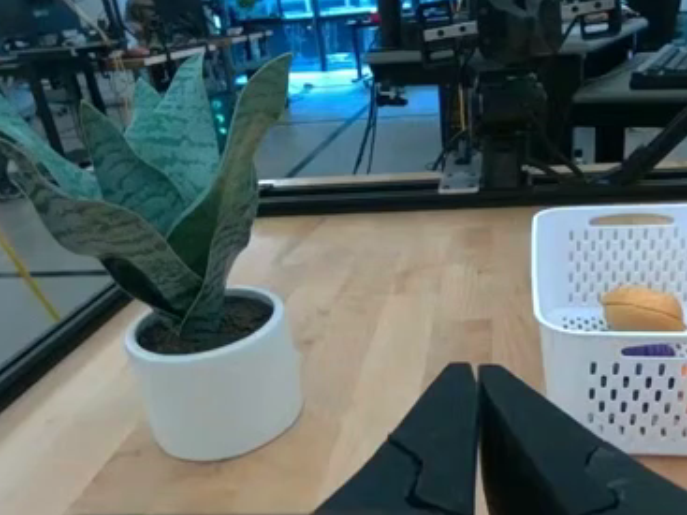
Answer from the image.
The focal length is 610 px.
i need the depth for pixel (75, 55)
approximately 4.098 metres
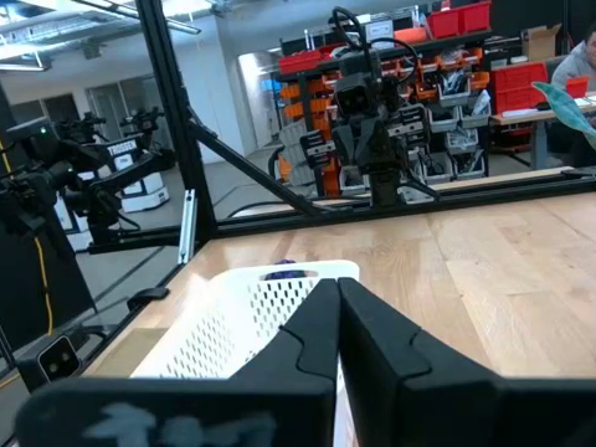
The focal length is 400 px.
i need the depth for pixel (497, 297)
approximately 0.423 metres
